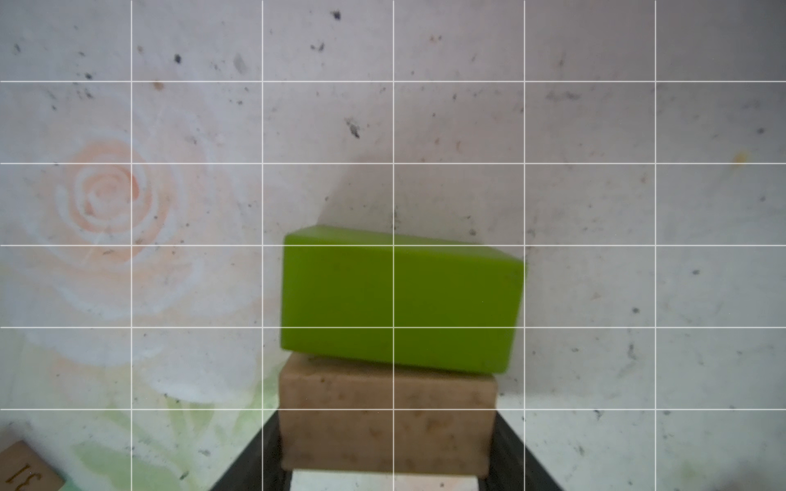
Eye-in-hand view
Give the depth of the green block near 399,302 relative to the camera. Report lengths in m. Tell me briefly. The green block near 399,302 sits about 0.070 metres away.
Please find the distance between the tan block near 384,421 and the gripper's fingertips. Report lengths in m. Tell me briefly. Around 0.022 metres, I'd say.
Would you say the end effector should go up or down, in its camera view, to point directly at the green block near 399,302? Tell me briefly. Up, as the camera sees it.
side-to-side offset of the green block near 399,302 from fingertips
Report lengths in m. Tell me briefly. It's 0.005 metres right.
